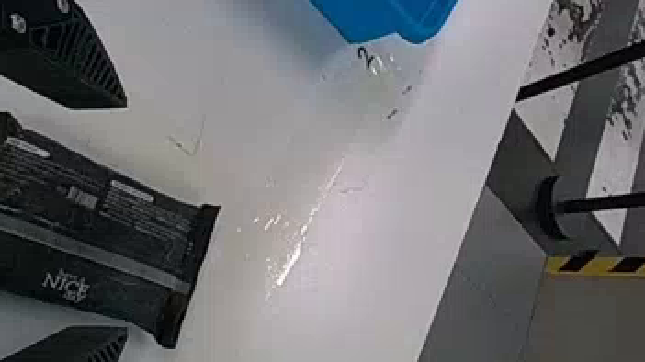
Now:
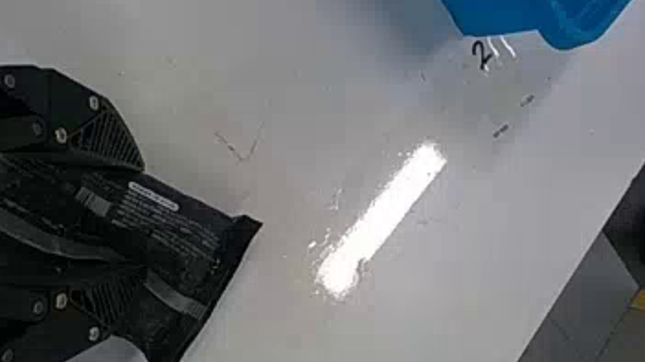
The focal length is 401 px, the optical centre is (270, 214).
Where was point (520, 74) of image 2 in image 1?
[398, 70]
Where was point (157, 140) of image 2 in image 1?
[118, 147]
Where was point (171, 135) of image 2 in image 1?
[130, 142]
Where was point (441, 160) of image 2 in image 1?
[350, 142]
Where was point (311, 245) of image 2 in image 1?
[256, 220]
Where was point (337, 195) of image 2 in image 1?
[273, 177]
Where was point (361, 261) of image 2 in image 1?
[302, 229]
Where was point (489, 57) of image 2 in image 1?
[372, 59]
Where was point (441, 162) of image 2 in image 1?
[350, 143]
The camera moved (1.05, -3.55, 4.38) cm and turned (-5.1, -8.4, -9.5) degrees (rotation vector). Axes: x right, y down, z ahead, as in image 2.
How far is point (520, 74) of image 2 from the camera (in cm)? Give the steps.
In image 1: (398, 70)
Lens distortion: small
Without the rotation = (398, 70) rotated by (5.1, 8.4, 9.5) degrees = (501, 48)
Shift in y = 48 - 74 = -26 px
Pixels from centre = 48 - 214 = -166 px
Depth = (focal length * move down - pixels from centre * move ahead) / shift = (401 * (-3.55) - (-166) * 4.38) / (-26) = (-1423.55 - (-727.08)) / (-26) = -696.47 / (-26) = 26.8 cm
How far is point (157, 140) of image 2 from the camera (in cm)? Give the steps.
In image 1: (118, 147)
Lens distortion: small
Without the rotation = (118, 147) rotated by (5.1, 8.4, 9.5) degrees = (195, 94)
Shift in y = 94 - 140 = -46 px
Pixels from centre = 94 - 214 = -120 px
Depth = (focal length * move down - pixels from centre * move ahead) / shift = (401 * (-3.55) - (-120) * 4.38) / (-46) = (-1423.55 - (-525.6)) / (-46) = -897.95 / (-46) = 19.5 cm
